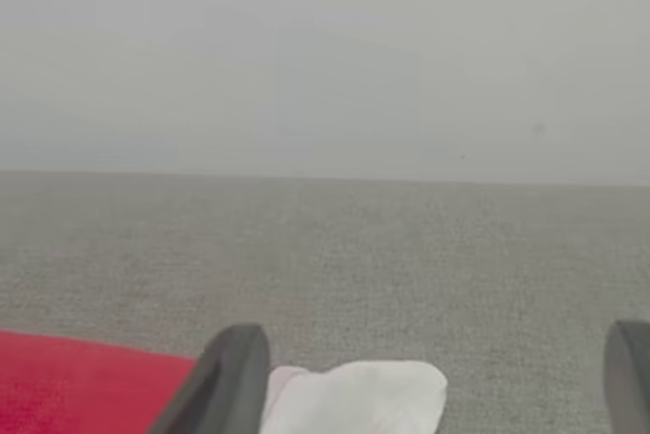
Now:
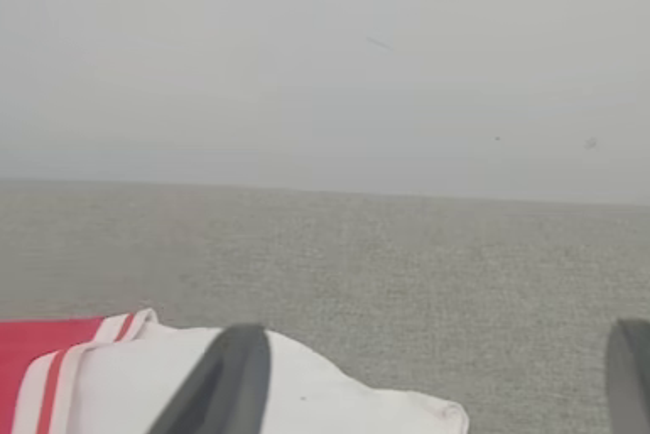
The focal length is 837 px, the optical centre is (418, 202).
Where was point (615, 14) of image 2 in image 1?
[555, 0]
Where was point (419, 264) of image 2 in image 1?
[357, 240]
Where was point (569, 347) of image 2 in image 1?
[499, 313]
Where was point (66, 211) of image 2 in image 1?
[11, 197]
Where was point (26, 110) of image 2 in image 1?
out of view
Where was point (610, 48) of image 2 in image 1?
[551, 34]
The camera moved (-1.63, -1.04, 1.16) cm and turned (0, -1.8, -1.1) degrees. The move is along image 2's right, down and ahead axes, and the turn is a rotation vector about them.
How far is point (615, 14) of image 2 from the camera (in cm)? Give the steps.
Same point in image 1: (555, 0)
Lens distortion: small
With the camera's turn undone = (555, 0) rotated by (0, 1.8, 1.1) degrees = (586, 2)
Disparity in x = 586 - 615 = -29 px
Pixels from centre = 586 - 418 = 168 px
Depth = (focal length × move right - pixels from centre × move ahead) / disparity = (837 × (-1.63) - 168 × 1.16) / (-29) = (-1364.31 - 194.88) / (-29) = -1559.19 / (-29) = 53.8 cm
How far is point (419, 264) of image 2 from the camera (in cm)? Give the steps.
Same point in image 1: (357, 240)
Lens distortion: small
With the camera's turn undone = (357, 240) rotated by (0, 1.8, 1.1) degrees = (383, 239)
Disparity in x = 383 - 419 = -36 px
Pixels from centre = 383 - 418 = -35 px
Depth = (focal length × move right - pixels from centre × move ahead) / disparity = (837 × (-1.63) - (-35) × 1.16) / (-36) = (-1364.31 - (-40.6)) / (-36) = -1323.71 / (-36) = 36.8 cm
